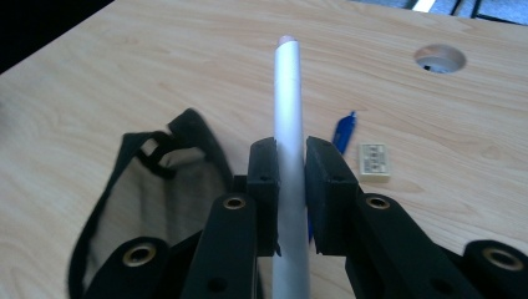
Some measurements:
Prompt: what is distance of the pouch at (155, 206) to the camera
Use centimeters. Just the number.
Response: 23.8

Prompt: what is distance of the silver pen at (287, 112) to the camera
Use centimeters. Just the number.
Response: 11.1

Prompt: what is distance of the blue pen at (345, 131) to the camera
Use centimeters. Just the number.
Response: 24.4

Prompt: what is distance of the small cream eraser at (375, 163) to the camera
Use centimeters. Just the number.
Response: 21.7

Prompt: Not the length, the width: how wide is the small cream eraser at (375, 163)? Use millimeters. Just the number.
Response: 22

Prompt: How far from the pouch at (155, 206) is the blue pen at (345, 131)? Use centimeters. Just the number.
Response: 18.2

